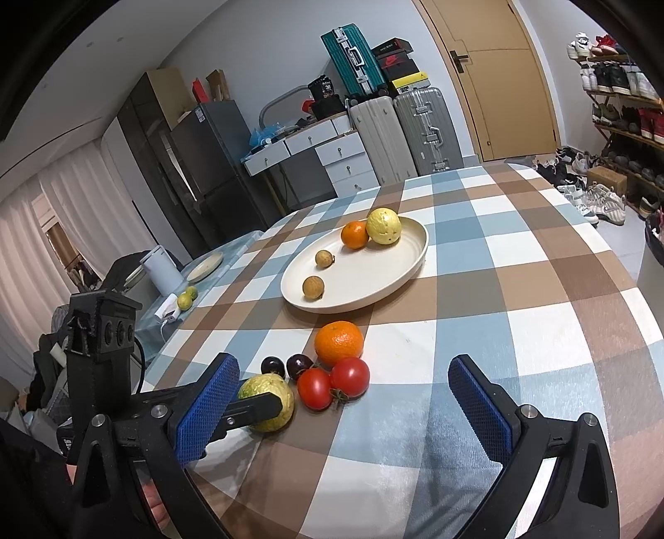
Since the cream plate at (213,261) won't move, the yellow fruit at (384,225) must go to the left in the image to meet it.
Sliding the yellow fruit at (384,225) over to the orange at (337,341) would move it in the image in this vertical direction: down.
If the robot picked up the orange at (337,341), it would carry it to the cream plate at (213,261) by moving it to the left in the frame.
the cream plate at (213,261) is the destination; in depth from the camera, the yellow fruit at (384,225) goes farther
